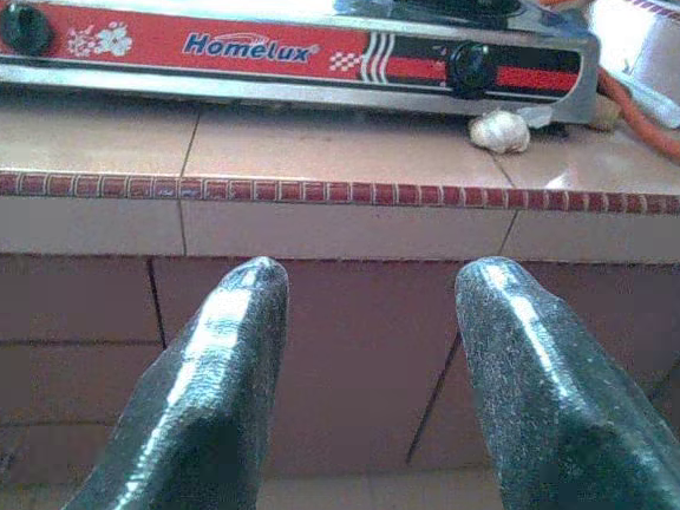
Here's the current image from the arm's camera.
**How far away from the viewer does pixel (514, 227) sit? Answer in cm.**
~40.0 centimeters

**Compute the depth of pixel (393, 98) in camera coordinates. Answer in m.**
~0.428 meters

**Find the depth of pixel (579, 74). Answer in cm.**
~45.0 centimeters

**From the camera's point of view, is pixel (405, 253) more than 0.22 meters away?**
Yep

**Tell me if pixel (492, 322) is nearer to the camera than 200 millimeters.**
Yep

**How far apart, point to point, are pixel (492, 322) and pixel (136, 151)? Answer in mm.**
~357 millimeters

